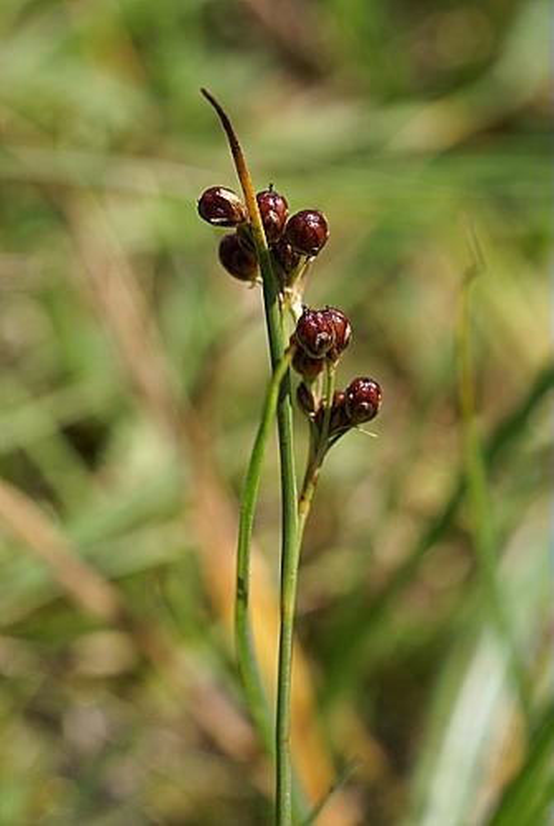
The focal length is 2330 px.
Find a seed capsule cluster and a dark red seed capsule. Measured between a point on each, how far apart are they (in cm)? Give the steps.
Seed capsule cluster: pixel (311, 322), depth ≈ 12.6 cm
Dark red seed capsule: pixel (272, 213), depth ≈ 12.9 cm
Gap in the image plane ≈ 0.7 cm
Depth gap = 12.9 − 12.6 = 0.3 cm
Straight-line distance = √(gap in the image plane² + depth gap²) = √(0.7² + 0.3²) = 0.8 cm
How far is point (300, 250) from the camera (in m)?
0.127
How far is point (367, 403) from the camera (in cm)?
12.9
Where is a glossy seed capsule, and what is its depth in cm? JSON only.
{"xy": [315, 332], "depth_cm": 12.6}
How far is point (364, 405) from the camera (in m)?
0.129
